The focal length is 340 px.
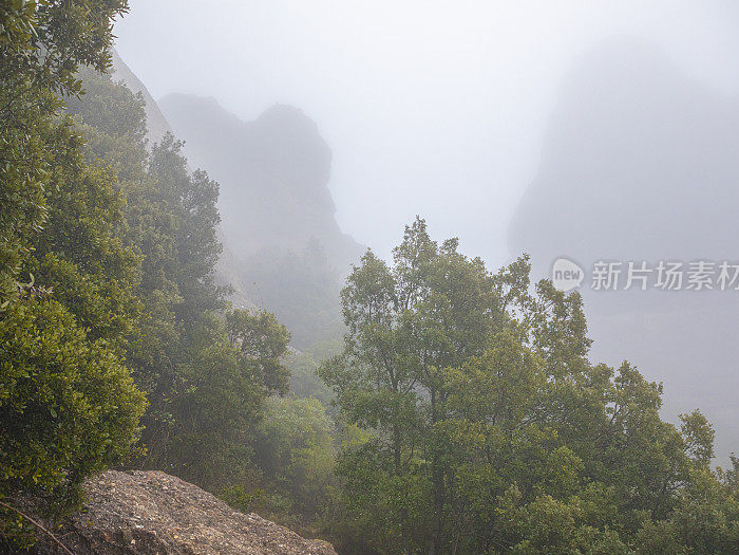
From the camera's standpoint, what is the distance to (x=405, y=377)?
1474cm

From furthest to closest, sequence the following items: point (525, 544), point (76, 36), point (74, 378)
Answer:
point (525, 544)
point (76, 36)
point (74, 378)

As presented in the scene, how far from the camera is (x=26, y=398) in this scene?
5.53 m

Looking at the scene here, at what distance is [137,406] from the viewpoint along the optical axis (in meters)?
7.20

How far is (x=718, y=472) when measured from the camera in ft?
36.9

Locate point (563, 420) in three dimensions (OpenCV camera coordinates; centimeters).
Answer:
(739, 544, 1304)

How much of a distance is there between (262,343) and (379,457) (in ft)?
33.9

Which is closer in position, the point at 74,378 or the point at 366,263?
the point at 74,378

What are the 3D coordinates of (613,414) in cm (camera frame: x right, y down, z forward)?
(934, 524, 1308)

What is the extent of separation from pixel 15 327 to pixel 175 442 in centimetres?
1535

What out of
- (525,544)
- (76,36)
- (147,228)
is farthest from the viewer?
(147,228)

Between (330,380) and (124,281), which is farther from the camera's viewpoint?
(330,380)

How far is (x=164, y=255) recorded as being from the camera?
2024 centimetres

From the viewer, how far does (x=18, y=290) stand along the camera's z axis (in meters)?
6.53

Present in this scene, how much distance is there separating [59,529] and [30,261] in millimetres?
5875

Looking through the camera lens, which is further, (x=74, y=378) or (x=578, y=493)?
(x=578, y=493)

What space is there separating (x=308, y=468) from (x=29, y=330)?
878 inches

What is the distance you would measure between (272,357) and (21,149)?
16086mm

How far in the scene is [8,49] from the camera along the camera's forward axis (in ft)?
21.1

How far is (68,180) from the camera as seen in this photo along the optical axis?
9.49 m

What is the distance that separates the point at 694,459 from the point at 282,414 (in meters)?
25.3

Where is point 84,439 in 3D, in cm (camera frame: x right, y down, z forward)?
(-526, 299, 620)

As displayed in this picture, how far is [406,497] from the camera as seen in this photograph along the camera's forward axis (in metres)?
12.4
